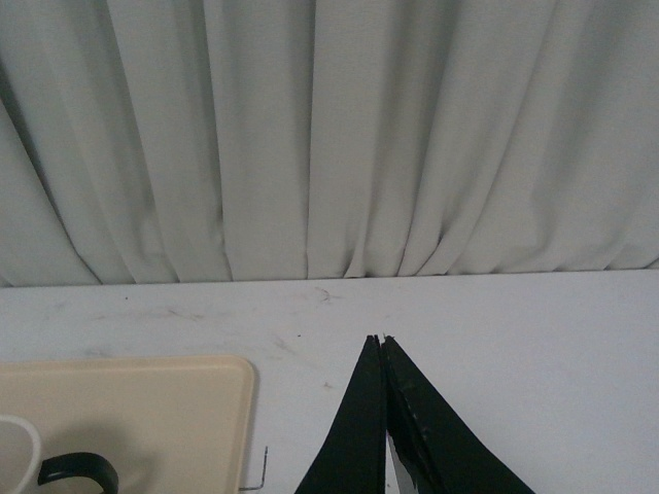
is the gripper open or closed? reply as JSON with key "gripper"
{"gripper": "closed"}
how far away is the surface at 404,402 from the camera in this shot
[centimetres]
7.7
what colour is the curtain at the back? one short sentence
The curtain is light grey.
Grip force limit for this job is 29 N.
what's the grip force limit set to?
29 N
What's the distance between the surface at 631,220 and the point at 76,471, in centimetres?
62.9
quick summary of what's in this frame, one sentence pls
A black two-fingered gripper is over a white tabletop, with a tray-like item and two curved pieces at the lower left and a pleated curtain behind.
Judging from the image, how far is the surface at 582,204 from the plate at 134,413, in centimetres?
54.9
